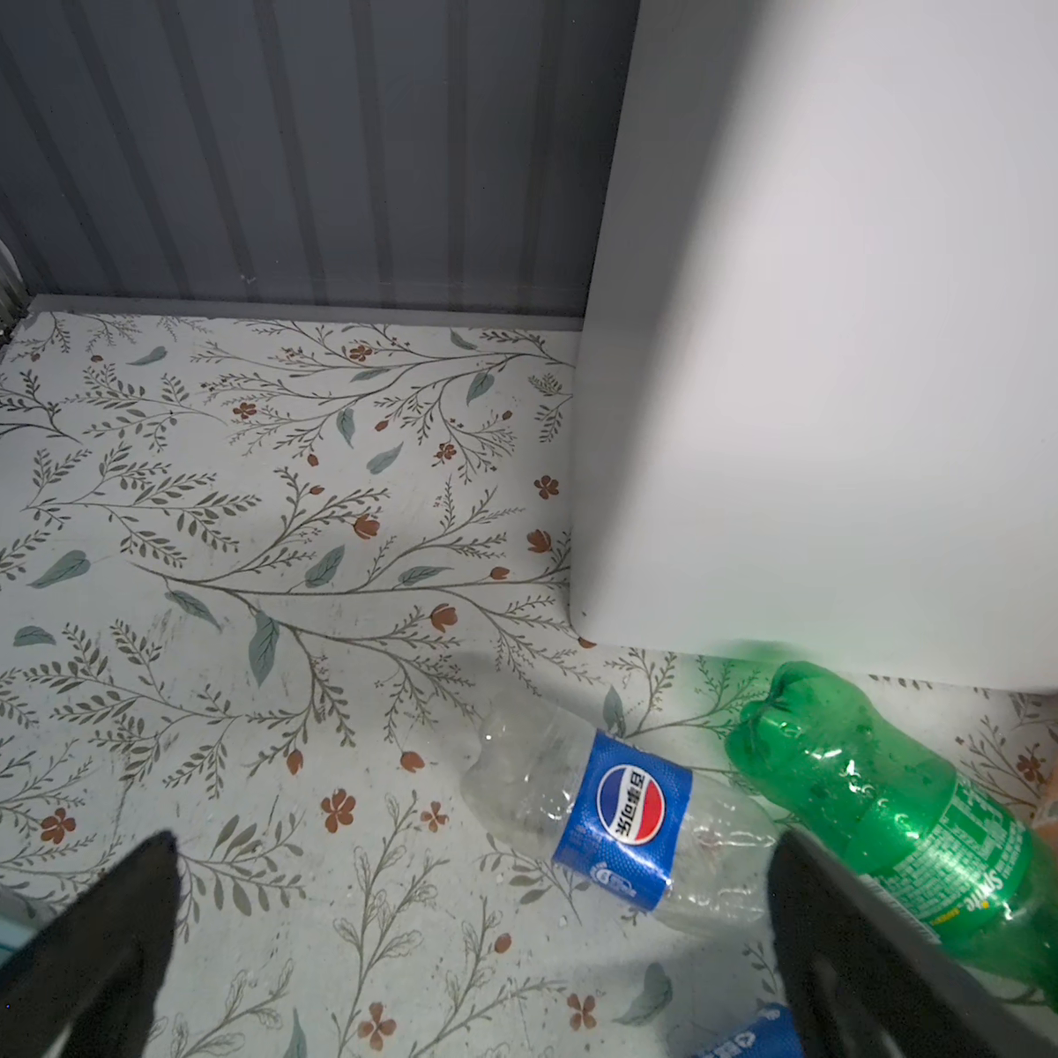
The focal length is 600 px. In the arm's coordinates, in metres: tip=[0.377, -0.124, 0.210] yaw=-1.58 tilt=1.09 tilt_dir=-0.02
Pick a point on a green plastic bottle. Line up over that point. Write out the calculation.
Green plastic bottle: pixel (907, 825)
Spot straight below the gripper: (456, 946)
Error right in the image ≈ 0.175 m
Error up in the image ≈ 0.033 m
Image right, in the arm's axes = (cos(yaw), sin(yaw)) = (cos(-1.58), sin(-1.58)) = (-0.009, -1.000)
Image up, in the arm's axes = (-sin(yaw), cos(yaw)) = (1.000, -0.009)
Move = error right × image right + error up × image up = 0.175 × (-0.009, -1.000) + 0.033 × (1.000, -0.009) = (0.031, -0.175) m
Goal = tip + move = (0.377, -0.124) + (0.031, -0.175) = (0.408, -0.299) m
Distance to move = √(0.031² + (-0.175)²) = 0.178 m
Lined up before the move (within 0.02 m)? 0.178 ≥ 0.02, so no
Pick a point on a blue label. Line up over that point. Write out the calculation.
Blue label: pixel (622, 825)
Spot straight below the gripper: (456, 946)
Error right in the image ≈ 0.064 m
Error up in the image ≈ 0.034 m
Image right, in the arm's axes = (cos(yaw), sin(yaw)) = (cos(-1.58), sin(-1.58)) = (-0.009, -1.000)
Image up, in the arm's axes = (-sin(yaw), cos(yaw)) = (1.000, -0.009)
Move = error right × image right + error up × image up = 0.064 × (-0.009, -1.000) + 0.034 × (1.000, -0.009) = (0.033, -0.064) m
Goal = tip + move = (0.377, -0.124) + (0.033, -0.064) = (0.410, -0.188) m
Distance to move = √(0.033² + (-0.064)²) = 0.072 m
Lined up before the move (within 0.02 m)? 0.072 ≥ 0.02, so no
